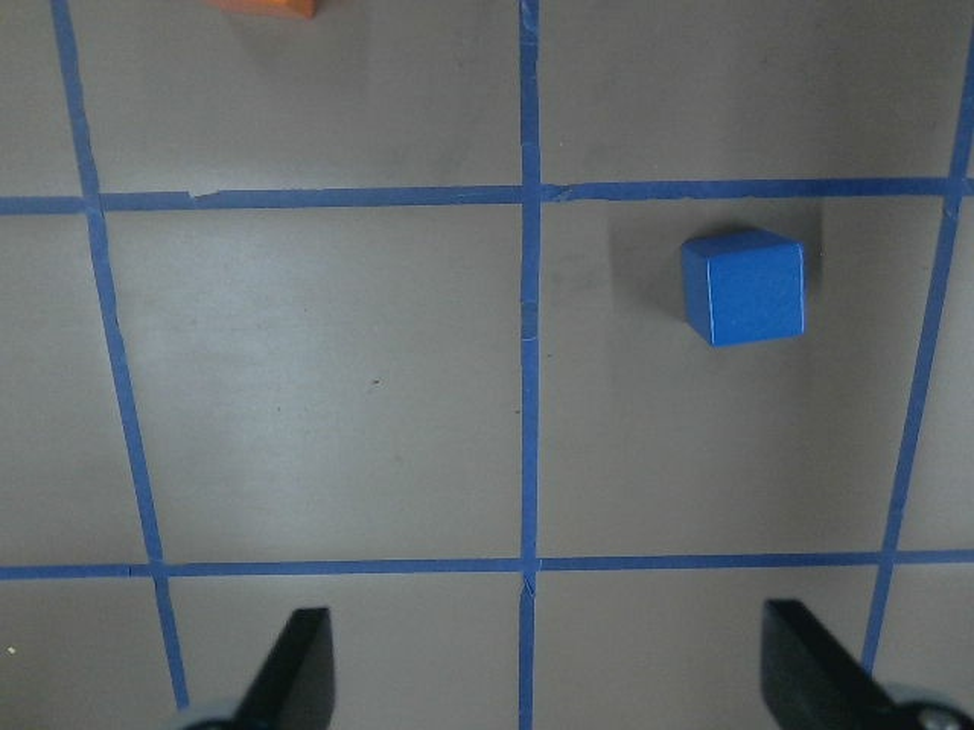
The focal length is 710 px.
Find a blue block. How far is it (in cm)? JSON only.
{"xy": [741, 277], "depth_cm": 35.8}
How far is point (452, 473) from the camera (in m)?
0.449
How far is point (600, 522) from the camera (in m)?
0.460
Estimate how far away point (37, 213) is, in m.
0.399
